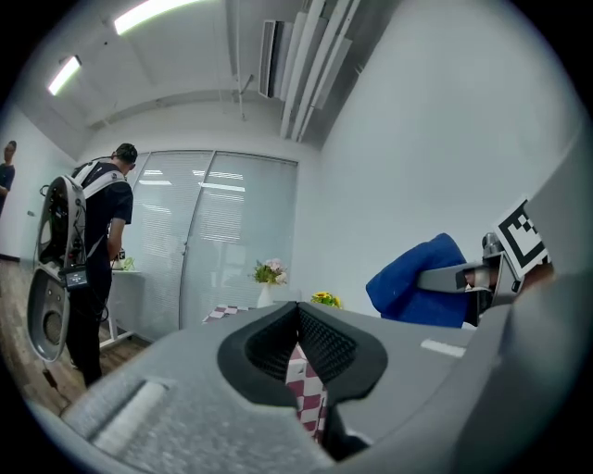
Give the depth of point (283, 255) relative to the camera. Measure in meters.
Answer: 1.421 m
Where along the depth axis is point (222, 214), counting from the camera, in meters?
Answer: 1.372 m
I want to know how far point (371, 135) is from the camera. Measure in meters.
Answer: 0.769 m
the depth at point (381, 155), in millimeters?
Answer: 683 mm
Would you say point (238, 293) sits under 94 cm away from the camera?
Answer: no
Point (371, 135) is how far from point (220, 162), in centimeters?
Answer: 162.4 cm
